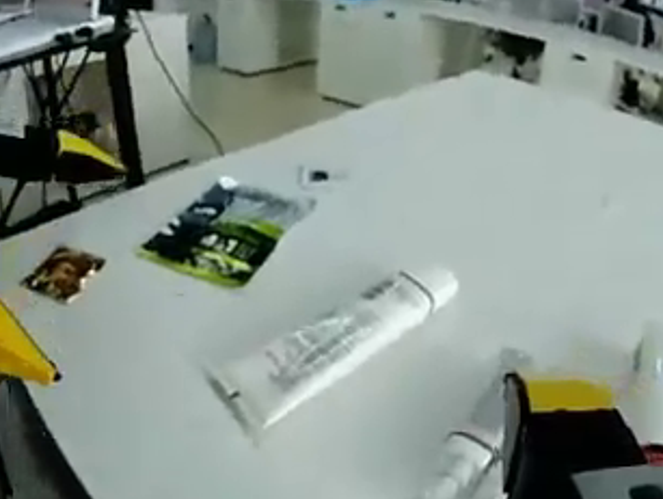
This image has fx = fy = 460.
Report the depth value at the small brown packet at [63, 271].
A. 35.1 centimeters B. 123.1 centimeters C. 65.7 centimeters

A. 35.1 centimeters

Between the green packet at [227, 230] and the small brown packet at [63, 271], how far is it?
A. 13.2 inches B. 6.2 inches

B. 6.2 inches

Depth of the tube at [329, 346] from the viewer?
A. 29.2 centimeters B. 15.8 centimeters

A. 29.2 centimeters

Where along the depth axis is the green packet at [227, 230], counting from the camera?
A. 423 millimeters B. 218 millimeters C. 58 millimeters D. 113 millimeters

A. 423 millimeters

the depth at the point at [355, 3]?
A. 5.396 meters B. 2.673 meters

B. 2.673 meters

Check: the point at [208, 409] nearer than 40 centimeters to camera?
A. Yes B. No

A. Yes

